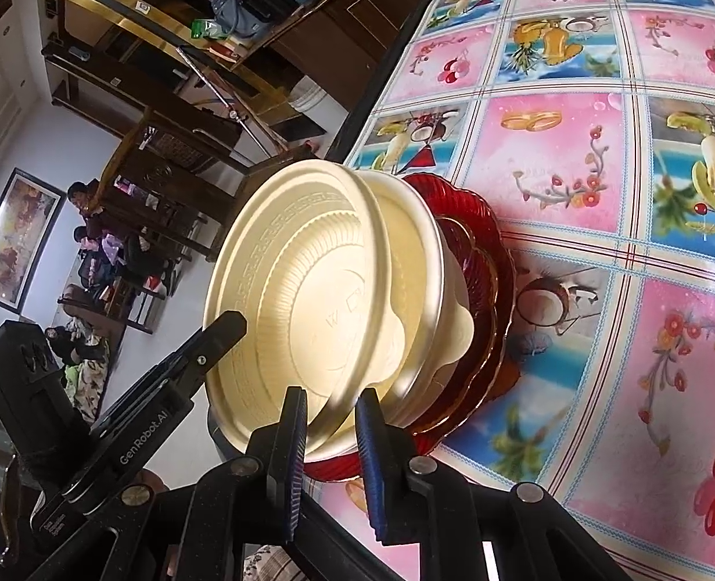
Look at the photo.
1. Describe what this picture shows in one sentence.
A black gripper reaches toward a stack of cream plastic basins and shiny red dishes on a table with a colourful patterned tablecloth, with people and wooden furniture in the room behind.
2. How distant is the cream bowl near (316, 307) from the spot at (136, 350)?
3.607 m.
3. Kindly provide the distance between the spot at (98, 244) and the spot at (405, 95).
3.683 m.
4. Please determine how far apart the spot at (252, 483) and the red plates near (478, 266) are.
0.162 m.
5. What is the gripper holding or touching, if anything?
The rim of a cream basin, it seems
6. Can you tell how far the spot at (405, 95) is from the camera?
0.363 m.
